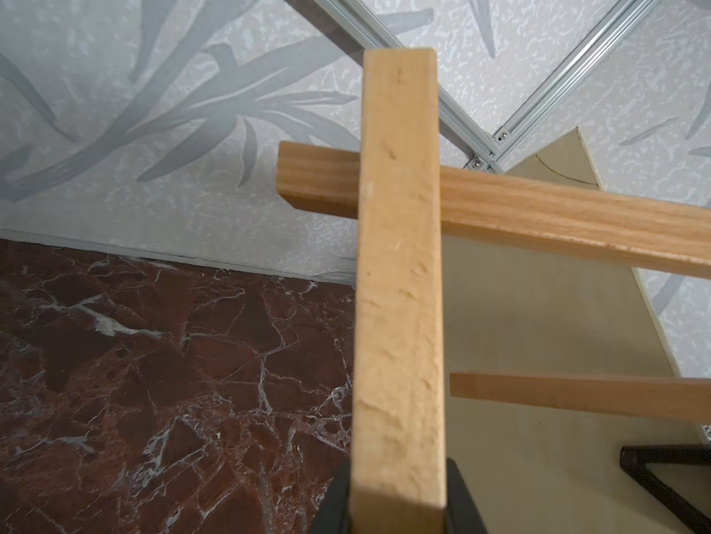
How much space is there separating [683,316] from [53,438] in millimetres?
727

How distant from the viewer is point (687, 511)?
0.191 meters

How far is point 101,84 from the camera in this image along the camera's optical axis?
37.8 centimetres

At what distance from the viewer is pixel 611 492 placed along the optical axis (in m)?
0.233

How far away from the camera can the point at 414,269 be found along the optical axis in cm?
8.1

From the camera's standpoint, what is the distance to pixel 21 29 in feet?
1.085

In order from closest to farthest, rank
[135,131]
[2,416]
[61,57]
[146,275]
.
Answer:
[2,416] < [61,57] < [135,131] < [146,275]

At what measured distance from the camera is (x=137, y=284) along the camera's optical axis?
1.560ft

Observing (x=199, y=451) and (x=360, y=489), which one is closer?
(x=360, y=489)

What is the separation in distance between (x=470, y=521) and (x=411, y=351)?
34mm

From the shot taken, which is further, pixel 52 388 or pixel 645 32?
pixel 645 32

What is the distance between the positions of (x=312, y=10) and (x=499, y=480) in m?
0.473

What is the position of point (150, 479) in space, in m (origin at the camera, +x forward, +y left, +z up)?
(0.356, 0.193, -0.190)

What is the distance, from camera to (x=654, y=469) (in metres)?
0.219

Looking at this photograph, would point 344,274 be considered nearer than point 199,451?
No

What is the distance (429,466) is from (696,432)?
26.5 centimetres

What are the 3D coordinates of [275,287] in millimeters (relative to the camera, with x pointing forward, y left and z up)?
(627, 134, -34)

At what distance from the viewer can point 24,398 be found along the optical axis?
34.2 cm

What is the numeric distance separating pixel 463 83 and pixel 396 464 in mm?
572

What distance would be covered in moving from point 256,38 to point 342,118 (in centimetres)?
14.3

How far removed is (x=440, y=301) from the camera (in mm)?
79

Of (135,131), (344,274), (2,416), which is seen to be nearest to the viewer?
(2,416)

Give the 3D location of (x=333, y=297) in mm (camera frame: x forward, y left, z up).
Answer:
(715, 39, -58)
